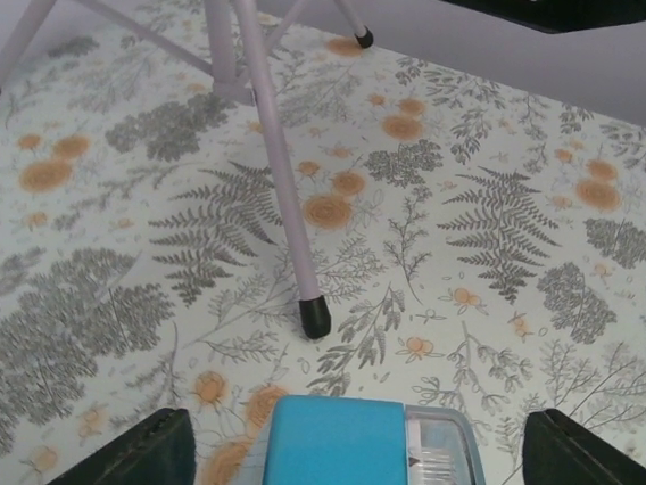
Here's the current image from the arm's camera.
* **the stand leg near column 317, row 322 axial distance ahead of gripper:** 20 cm.
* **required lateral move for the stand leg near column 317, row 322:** Left.
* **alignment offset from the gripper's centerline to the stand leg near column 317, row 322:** Left: 3 cm; down: 10 cm.
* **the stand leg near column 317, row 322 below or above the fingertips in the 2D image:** Above.
